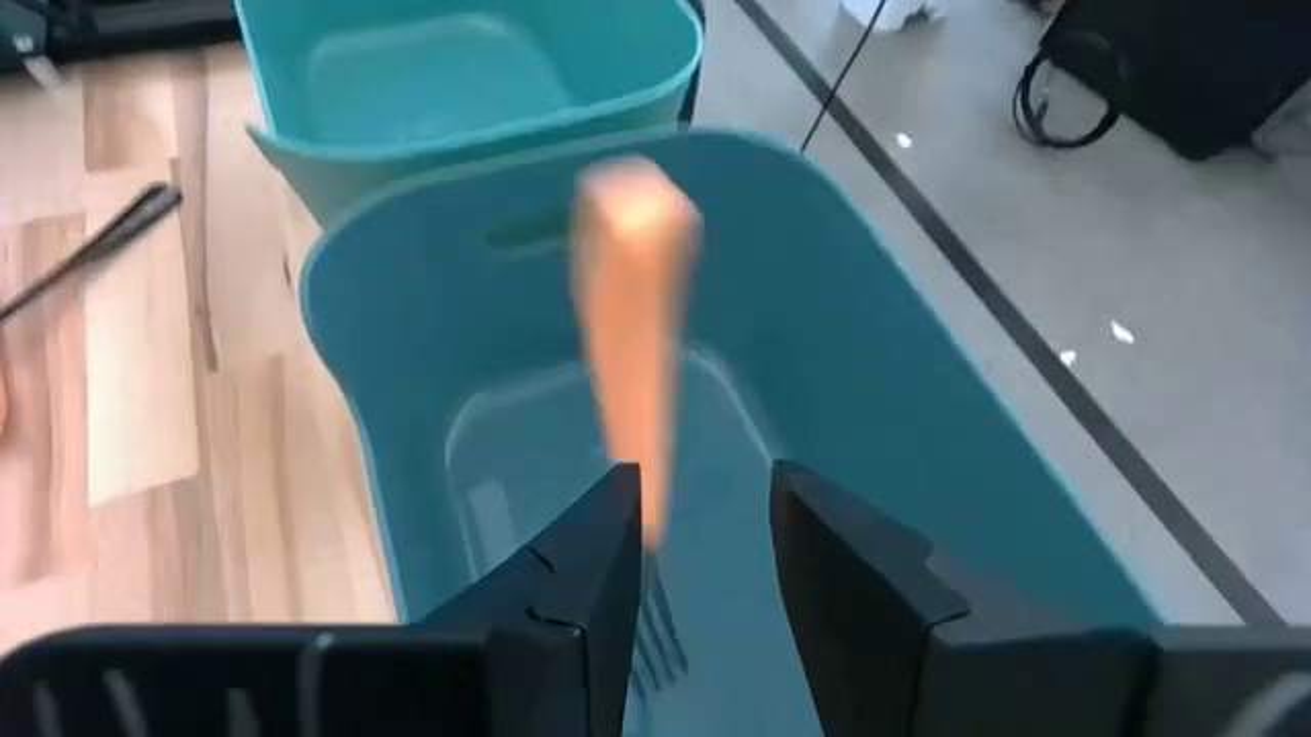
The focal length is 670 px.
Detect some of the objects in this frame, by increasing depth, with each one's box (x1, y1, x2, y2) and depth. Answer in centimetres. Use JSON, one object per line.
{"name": "teal plastic bin", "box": [301, 133, 1157, 737], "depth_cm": 26.5}
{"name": "black cable", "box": [0, 182, 182, 323], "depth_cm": 36.1}
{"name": "teal plastic bin", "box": [236, 0, 703, 223], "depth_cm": 41.2}
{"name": "black cable", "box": [1012, 33, 1131, 149], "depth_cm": 182.7}

